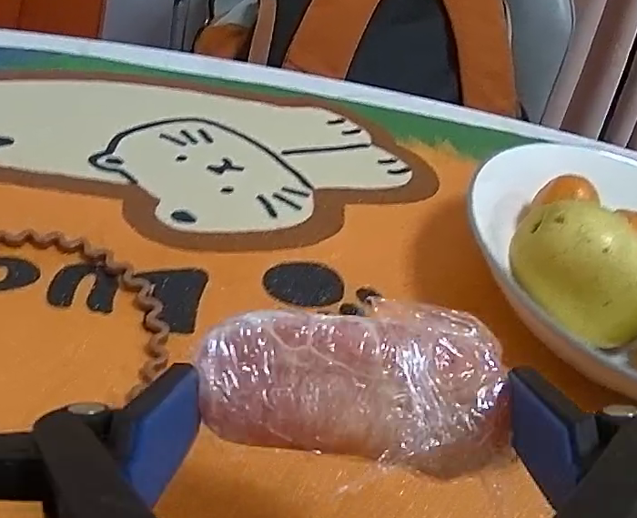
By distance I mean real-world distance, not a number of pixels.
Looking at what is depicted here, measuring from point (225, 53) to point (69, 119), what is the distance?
35.9 centimetres

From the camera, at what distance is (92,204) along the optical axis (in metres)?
0.326

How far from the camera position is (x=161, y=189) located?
1.138 feet

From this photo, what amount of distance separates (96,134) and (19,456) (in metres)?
0.315

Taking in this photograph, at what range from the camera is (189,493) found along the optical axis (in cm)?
21.4

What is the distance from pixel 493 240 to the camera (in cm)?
29.8

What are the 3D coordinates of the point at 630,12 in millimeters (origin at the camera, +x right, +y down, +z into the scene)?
(749, -589, 1430)

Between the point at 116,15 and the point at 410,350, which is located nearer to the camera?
the point at 410,350

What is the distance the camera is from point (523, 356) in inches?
11.65

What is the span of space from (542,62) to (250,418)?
72.0 centimetres

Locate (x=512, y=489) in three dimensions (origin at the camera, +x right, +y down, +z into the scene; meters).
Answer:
(0.072, 0.087, 0.237)

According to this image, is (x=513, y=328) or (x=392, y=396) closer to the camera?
(x=392, y=396)

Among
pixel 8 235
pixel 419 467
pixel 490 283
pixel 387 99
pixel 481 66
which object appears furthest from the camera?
pixel 481 66

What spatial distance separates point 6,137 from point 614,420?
35.5 cm

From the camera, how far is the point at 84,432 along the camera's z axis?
0.095 m

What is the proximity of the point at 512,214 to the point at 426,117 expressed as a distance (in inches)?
6.50

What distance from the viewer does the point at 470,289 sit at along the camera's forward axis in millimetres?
329

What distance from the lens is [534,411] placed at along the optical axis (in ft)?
0.408

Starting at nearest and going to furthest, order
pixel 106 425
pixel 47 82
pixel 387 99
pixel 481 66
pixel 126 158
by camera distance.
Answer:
pixel 106 425 < pixel 126 158 < pixel 47 82 < pixel 387 99 < pixel 481 66

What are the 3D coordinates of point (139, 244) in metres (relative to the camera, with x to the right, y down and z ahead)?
(-0.083, -0.006, 0.308)

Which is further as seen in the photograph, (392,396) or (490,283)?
(490,283)

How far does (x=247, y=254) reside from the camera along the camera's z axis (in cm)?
31.8

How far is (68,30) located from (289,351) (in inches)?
35.68
